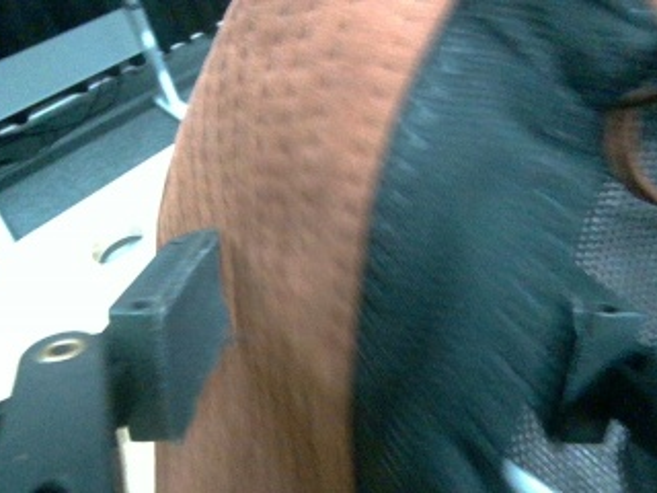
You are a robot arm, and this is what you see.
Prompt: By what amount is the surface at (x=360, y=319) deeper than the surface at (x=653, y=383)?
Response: roughly 2.4 cm

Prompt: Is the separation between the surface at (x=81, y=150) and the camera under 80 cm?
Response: nope

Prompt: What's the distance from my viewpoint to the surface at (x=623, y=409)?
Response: roughly 7.4 cm

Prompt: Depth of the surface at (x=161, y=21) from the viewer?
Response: roughly 198.4 cm

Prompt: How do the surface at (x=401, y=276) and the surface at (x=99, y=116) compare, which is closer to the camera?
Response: the surface at (x=401, y=276)

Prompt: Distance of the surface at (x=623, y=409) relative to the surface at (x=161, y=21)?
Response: roughly 232.4 cm

